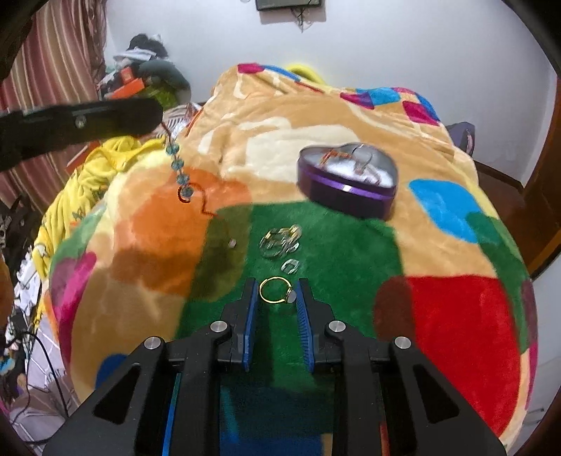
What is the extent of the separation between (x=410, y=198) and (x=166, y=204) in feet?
0.77

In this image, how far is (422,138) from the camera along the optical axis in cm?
36.3

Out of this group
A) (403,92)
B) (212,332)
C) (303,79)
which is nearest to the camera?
(212,332)

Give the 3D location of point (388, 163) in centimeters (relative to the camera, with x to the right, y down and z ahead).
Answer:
(11.8, -7.0, 19.3)

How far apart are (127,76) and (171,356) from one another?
1.74m

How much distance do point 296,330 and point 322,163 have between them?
0.16 metres

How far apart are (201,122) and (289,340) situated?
61.3 centimetres

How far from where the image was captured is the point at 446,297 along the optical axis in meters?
0.11

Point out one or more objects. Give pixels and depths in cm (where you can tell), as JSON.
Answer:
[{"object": "small clear ring", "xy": [289, 266]}, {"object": "gold ring", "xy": [275, 290]}, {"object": "patchwork blanket", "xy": [438, 302], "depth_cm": 11.1}]

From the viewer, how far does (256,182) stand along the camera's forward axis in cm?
21.9

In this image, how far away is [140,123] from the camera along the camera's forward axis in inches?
2.86

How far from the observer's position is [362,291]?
13.1 cm

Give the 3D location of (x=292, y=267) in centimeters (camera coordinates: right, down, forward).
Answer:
(1.3, 2.5, 15.0)

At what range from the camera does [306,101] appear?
33.0 cm

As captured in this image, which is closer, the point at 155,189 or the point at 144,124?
the point at 144,124

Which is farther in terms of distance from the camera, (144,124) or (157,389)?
(144,124)

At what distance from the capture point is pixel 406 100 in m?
0.50

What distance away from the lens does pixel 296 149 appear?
10.73 inches
